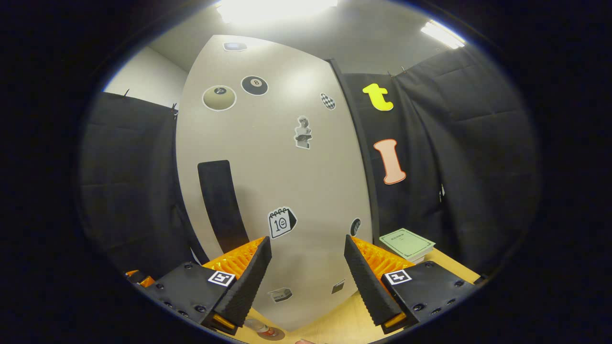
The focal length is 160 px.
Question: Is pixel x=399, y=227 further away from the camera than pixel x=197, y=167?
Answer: Yes.

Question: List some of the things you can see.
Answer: Pale panel, stickers, black curtains, letter shapes, green booklet, ceiling lights

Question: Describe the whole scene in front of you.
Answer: A tall pale board or panel covered with various stickers or cut-out pictures stands in front of the gripper, with black curtains on either side. Two large letter shapes are attached to the dark fabric on the right, and a green booklet lies below them. Bright ceiling lights shine overhead.

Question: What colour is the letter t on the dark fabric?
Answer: Yellow

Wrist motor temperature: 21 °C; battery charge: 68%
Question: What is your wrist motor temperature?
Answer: 21 °C

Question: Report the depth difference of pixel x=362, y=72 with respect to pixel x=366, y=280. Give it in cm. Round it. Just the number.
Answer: 79

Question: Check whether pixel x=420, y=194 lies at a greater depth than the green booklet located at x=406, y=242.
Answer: Yes.

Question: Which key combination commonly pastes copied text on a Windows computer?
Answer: Ctrl+V

